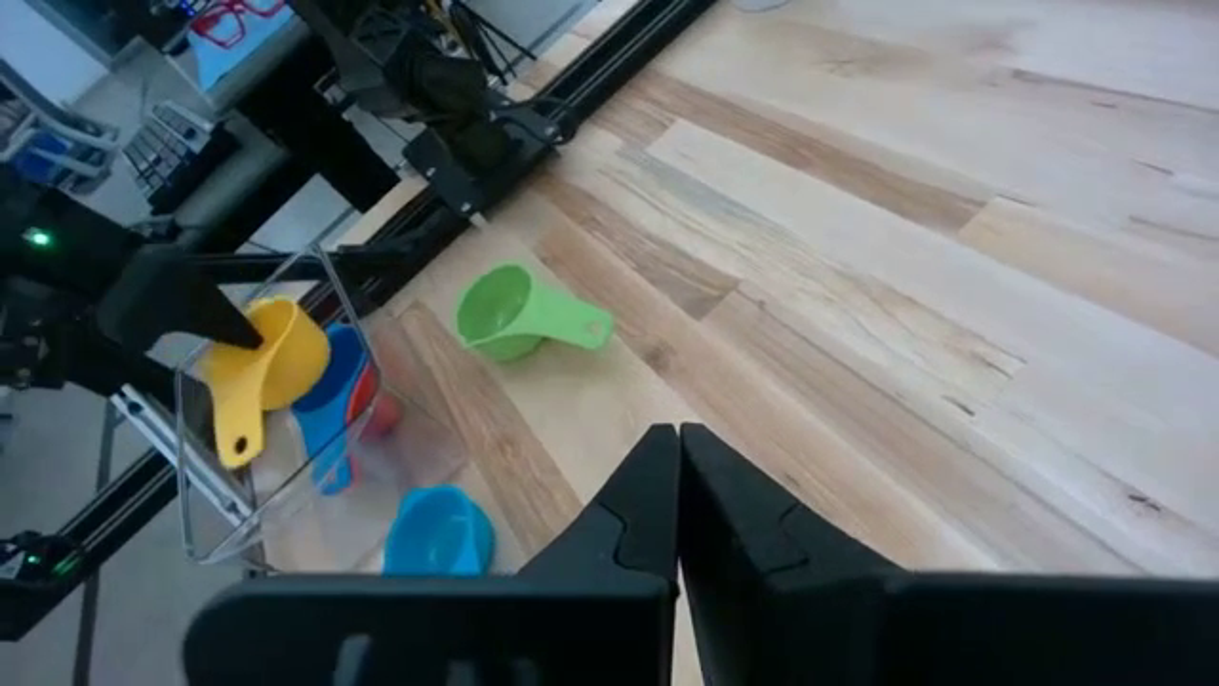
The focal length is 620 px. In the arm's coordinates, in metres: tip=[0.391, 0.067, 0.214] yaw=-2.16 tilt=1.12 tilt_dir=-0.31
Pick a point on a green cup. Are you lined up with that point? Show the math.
Green cup: pixel (530, 321)
Going straight down, the gripper lands at: (900, 677)
Gap right in the picture ≈ -0.173 m
Gap up in the picture ≈ 0.227 m
Picture right, in the arm's axes = (cos(yaw), sin(yaw)) = (cos(-2.16), sin(-2.16)) = (-0.556, -0.831)
Picture up, in the arm's axes = (-sin(yaw), cos(yaw)) = (0.831, -0.556)
Move = gap right · picture right + gap up · picture up = -0.173 · (-0.556, -0.831) + 0.227 · (0.831, -0.556) = (0.285, 0.018) m
Target = tip + move = (0.391, 0.067) + (0.285, 0.018) = (0.676, 0.085) m
Distance to move = √(0.285² + 0.018²) = 0.286 m
Lined up (within 0.02 m)? 0.286 ≥ 0.02, so no
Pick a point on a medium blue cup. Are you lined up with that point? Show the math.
Medium blue cup: pixel (442, 534)
Going straight down, the gripper lands at: (900, 677)
Gap right in the picture ≈ -0.250 m
Gap up in the picture ≈ 0.100 m
Picture right, in the arm's axes = (cos(yaw), sin(yaw)) = (cos(-2.16), sin(-2.16)) = (-0.556, -0.831)
Picture up, in the arm's axes = (-sin(yaw), cos(yaw)) = (0.831, -0.556)
Move = gap right · picture right + gap up · picture up = -0.250 · (-0.556, -0.831) + 0.100 · (0.831, -0.556) = (0.222, 0.152) m
Target = tip + move = (0.391, 0.067) + (0.222, 0.152) = (0.613, 0.219) m
Distance to move = √(0.222² + 0.152²) = 0.269 m
Lined up (within 0.02 m)? 0.269 ≥ 0.02, so no
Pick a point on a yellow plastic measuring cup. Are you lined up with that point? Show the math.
Yellow plastic measuring cup: pixel (263, 378)
Going straight down, the gripper lands at: (900, 677)
Gap right in the picture ≈ -0.326 m
Gap up in the picture ≈ 0.182 m
Picture right, in the arm's axes = (cos(yaw), sin(yaw)) = (cos(-2.16), sin(-2.16)) = (-0.556, -0.831)
Picture up, in the arm's axes = (-sin(yaw), cos(yaw)) = (0.831, -0.556)
Move = gap right · picture right + gap up · picture up = -0.326 · (-0.556, -0.831) + 0.182 · (0.831, -0.556) = (0.332, 0.170) m
Target = tip + move = (0.391, 0.067) + (0.332, 0.170) = (0.723, 0.237) m
Distance to move = √(0.332² + 0.170²) = 0.373 m
Lined up (within 0.02 m)? 0.373 ≥ 0.02, so no
